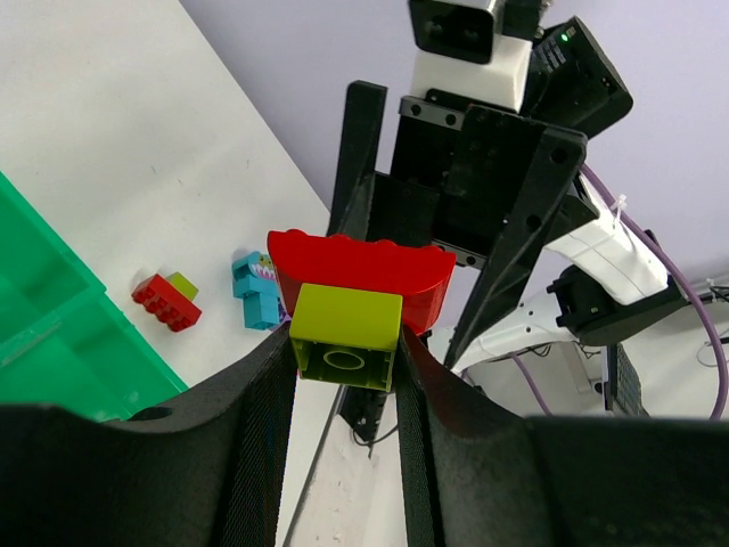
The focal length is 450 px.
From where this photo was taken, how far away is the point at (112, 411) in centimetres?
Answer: 39.7
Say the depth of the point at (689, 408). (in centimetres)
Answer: 110.0
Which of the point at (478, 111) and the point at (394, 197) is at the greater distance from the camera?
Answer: point at (394, 197)
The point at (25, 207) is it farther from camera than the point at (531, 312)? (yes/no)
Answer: no
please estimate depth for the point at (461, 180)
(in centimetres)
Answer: 24.3
